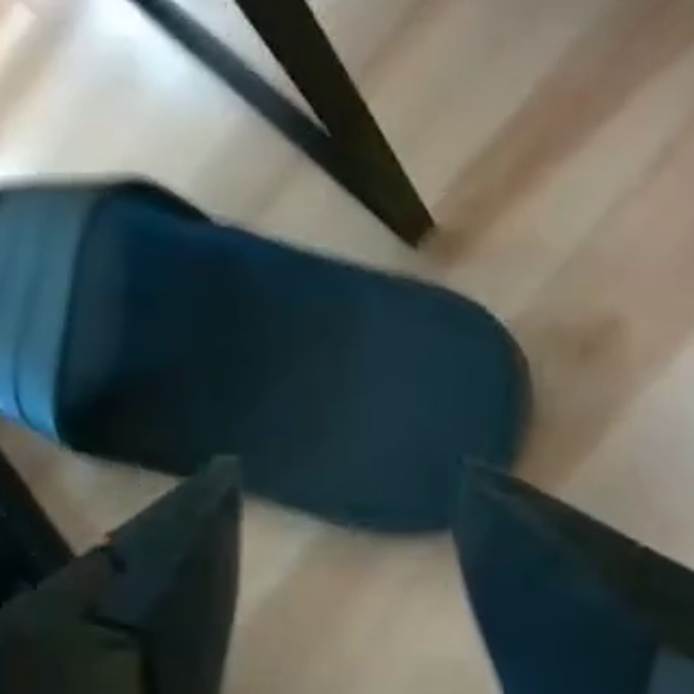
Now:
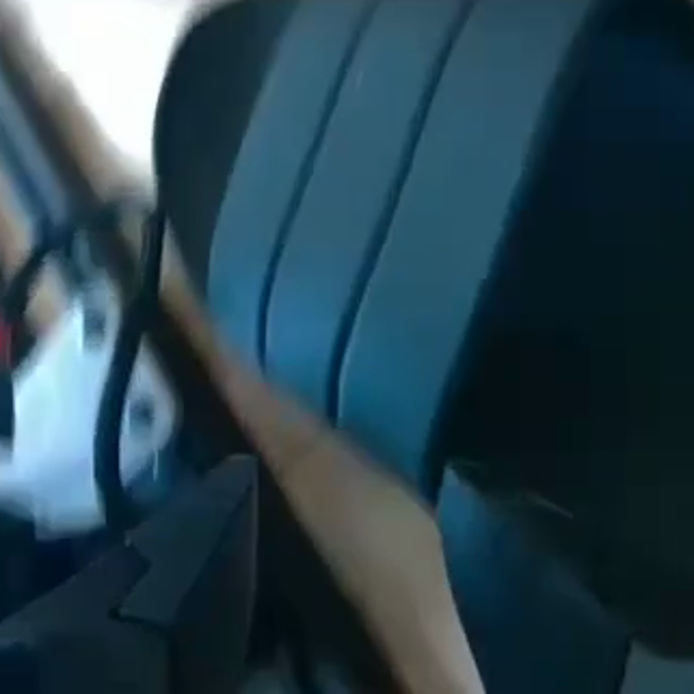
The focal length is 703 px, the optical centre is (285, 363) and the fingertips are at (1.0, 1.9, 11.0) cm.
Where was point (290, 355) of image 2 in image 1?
[4, 403]
